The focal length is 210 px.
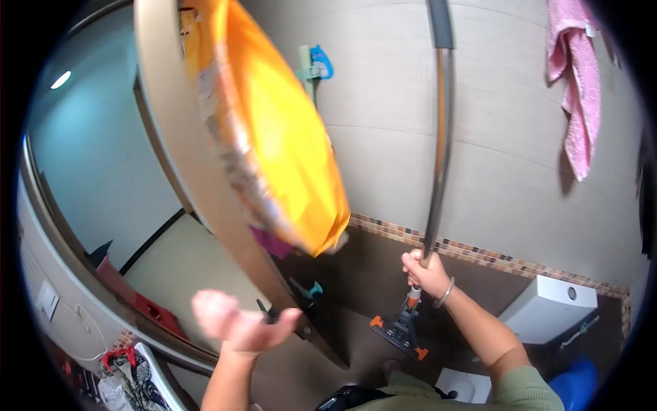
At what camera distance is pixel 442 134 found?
0.696ft

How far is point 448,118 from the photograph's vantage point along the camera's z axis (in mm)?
199

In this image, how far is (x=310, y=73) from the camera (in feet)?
1.396

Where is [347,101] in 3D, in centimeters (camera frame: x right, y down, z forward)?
(2.5, -27.0, 48.9)

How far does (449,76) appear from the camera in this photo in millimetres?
169

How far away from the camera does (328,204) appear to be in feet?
0.830

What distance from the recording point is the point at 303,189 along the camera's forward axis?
0.219 metres

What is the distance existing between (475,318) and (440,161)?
0.927 ft

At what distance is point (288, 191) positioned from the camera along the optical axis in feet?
0.682

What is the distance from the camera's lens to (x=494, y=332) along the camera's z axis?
0.249 meters

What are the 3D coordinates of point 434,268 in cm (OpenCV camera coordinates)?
(18.0, 11.5, 35.1)

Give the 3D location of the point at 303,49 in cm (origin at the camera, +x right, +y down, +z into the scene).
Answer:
(-8.2, -37.5, 39.4)

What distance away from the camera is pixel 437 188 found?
0.855 ft
